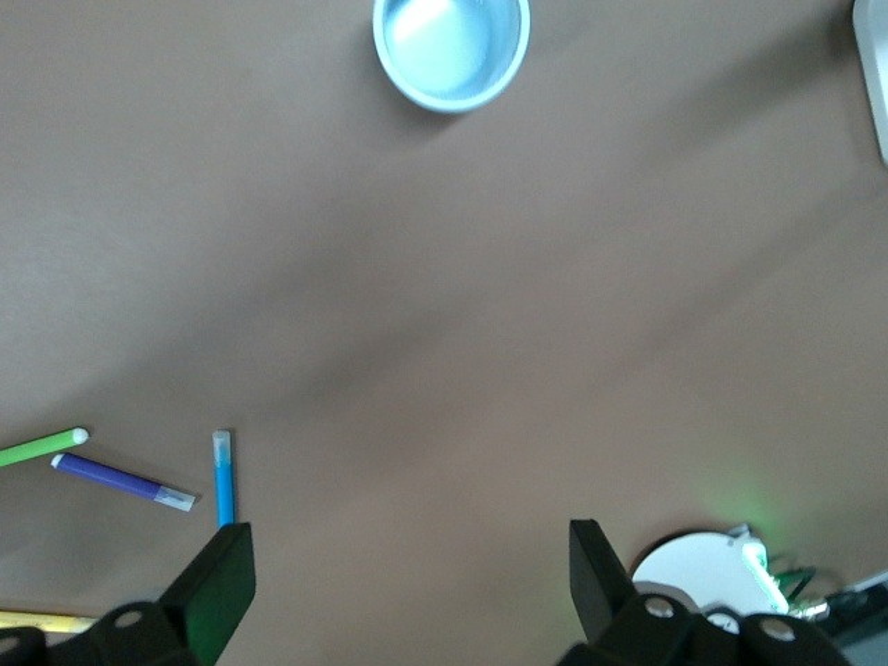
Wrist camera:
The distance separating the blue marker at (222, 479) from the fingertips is 43.1 centimeters.
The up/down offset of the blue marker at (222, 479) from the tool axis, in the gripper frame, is 12.5 centimeters down.
